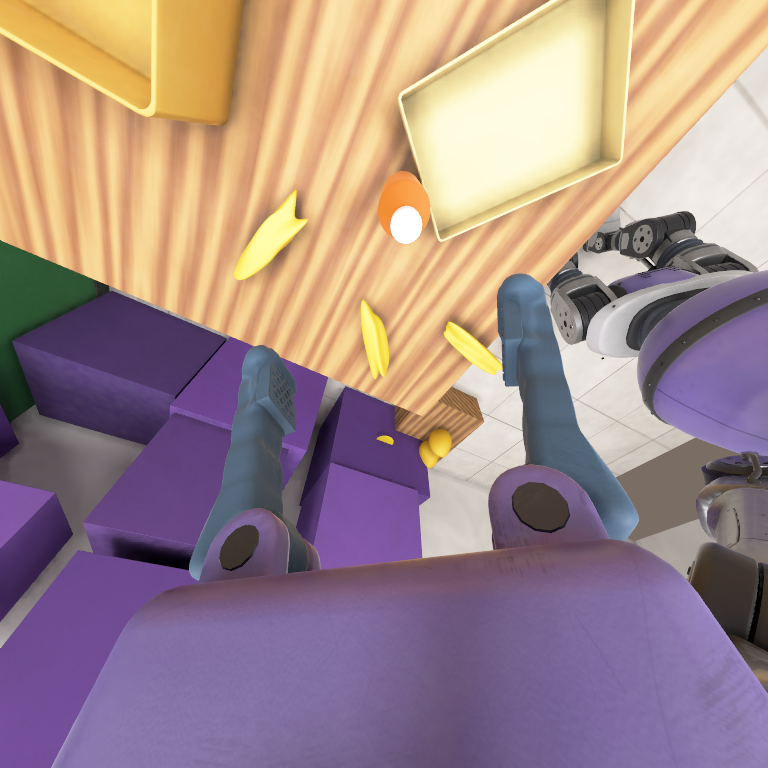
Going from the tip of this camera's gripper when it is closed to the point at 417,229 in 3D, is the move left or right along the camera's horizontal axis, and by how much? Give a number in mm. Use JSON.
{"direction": "right", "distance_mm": 36}

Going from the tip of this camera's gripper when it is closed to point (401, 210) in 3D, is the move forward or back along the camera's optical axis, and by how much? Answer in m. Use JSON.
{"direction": "forward", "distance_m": 0.159}

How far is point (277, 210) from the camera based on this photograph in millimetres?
500

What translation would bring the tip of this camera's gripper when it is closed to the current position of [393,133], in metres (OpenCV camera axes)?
(0.015, -0.376, 0.315)

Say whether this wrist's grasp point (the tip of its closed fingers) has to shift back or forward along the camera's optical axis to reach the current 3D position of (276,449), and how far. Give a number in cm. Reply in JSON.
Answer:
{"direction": "back", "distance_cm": 2.8}

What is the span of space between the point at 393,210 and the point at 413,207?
0.121ft

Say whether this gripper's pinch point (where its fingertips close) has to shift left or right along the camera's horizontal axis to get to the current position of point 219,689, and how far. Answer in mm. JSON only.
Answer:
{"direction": "left", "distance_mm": 22}

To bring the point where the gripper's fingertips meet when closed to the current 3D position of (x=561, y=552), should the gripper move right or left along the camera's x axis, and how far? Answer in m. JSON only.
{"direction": "right", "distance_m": 0.024}

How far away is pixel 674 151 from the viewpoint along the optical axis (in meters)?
1.094

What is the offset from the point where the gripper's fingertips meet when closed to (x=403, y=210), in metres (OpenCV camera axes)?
(0.020, -0.158, 0.159)

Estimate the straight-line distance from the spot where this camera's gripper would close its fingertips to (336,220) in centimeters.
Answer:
49.6

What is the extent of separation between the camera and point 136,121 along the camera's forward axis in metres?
0.449

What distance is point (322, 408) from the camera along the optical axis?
205.7 cm

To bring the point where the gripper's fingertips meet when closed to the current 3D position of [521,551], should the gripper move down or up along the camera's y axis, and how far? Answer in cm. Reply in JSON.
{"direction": "down", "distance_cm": 4.6}

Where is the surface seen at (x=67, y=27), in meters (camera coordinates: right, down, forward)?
(-0.428, -0.482, 0.382)

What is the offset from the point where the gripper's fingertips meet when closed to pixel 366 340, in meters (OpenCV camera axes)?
(-0.041, -0.079, 0.524)

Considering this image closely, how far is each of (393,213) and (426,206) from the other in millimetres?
71

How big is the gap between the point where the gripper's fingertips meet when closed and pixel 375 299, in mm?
520

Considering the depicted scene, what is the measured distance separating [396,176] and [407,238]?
0.556 feet

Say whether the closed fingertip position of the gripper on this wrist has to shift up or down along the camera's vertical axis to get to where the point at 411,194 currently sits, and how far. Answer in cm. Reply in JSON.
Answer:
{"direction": "up", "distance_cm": 20.4}
